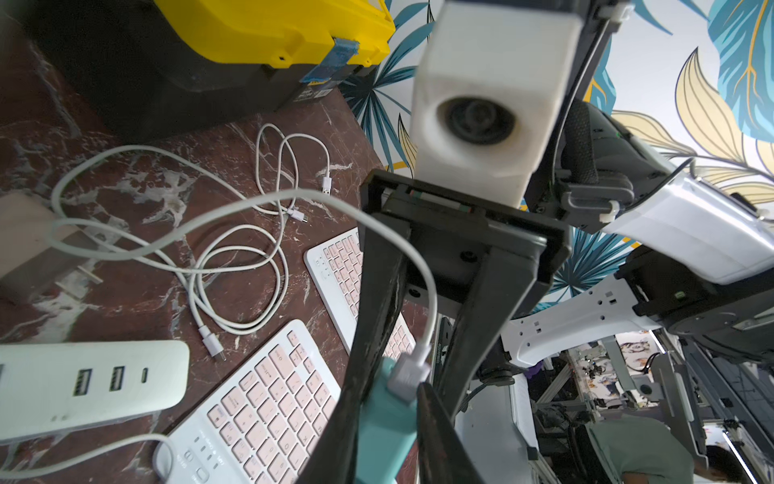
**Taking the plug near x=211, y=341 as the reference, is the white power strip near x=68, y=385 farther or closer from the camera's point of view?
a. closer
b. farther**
a. closer

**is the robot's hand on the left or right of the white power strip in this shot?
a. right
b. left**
a. right

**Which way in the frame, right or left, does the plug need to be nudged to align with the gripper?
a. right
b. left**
a. right

